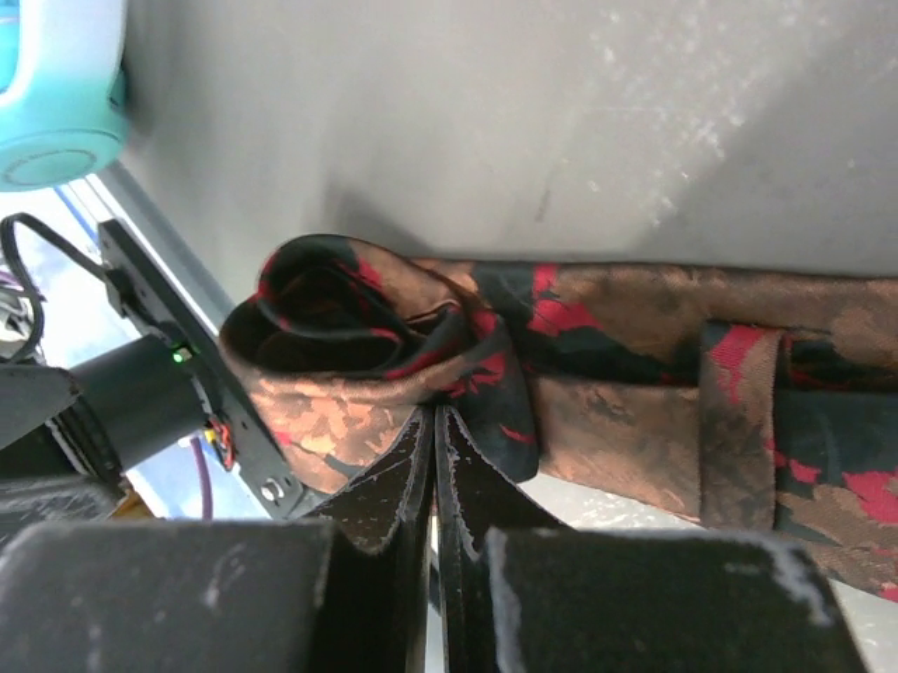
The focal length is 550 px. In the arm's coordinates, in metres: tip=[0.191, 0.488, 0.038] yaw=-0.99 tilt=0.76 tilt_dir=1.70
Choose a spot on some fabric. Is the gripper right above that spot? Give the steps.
Fabric: at (724, 398)
Where the gripper would land: (487, 376)
Offset right in the picture: about 0.065 m
Offset up in the picture: about 0.035 m (as if seen from straight overhead; perspective puts the point's pixel below the landing spot)
Picture right, in the arm's axes = (cos(yaw), sin(yaw)) = (cos(-0.99), sin(-0.99)) = (0.549, -0.836)
Picture up, in the arm's axes = (-sin(yaw), cos(yaw)) = (0.836, 0.549)
Move = offset right * picture right + offset up * picture up = 0.065 * (0.549, -0.836) + 0.035 * (0.836, 0.549) = (0.065, -0.035) m
Target = tip + move = (0.191, 0.488) + (0.065, -0.035) = (0.256, 0.453) m
Distance to move = sqrt(0.065^2 + (-0.035)^2) = 0.074 m
Lined up (within 0.02 m)? 0.074 >= 0.02, so no
